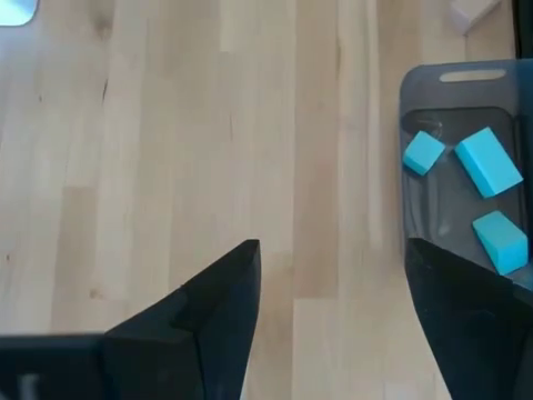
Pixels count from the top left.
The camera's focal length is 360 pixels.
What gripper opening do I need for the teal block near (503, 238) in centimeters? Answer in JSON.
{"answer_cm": 3.7}
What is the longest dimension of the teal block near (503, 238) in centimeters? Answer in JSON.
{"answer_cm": 5.9}
